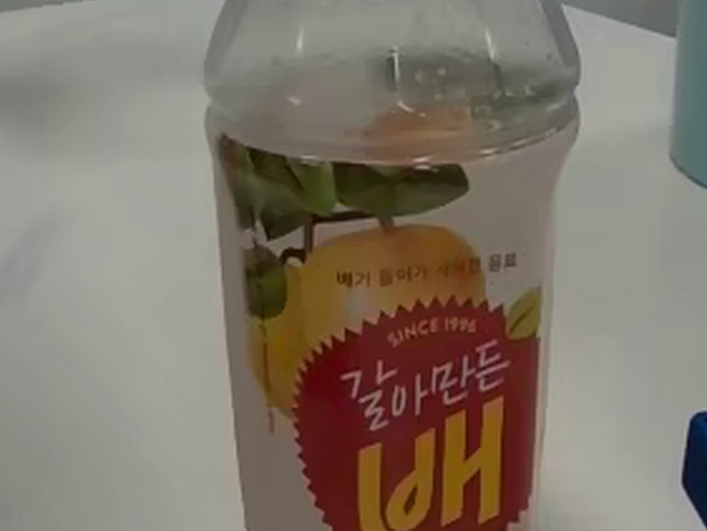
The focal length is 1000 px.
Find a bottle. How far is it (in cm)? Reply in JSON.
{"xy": [388, 124], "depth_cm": 15.6}
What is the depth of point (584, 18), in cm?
78.4
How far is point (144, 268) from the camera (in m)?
0.427
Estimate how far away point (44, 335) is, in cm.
37.9
